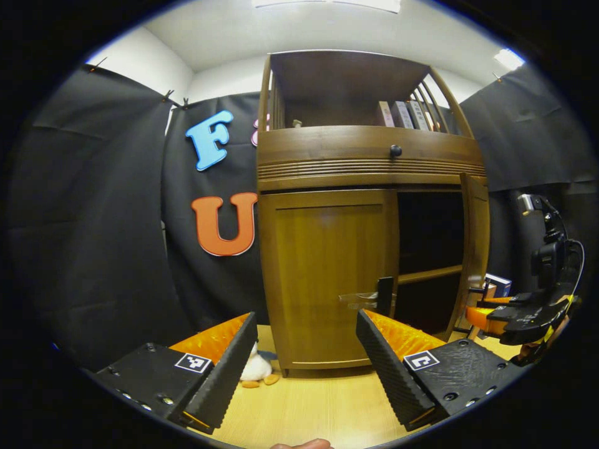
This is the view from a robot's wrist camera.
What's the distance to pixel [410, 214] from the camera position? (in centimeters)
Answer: 33.9cm
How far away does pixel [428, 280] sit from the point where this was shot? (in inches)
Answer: 13.7in
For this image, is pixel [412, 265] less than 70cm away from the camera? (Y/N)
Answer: Y
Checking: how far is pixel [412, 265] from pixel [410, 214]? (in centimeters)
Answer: 12.0cm
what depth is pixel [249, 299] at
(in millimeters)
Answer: 794mm
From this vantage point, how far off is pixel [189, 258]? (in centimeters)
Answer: 76.1cm
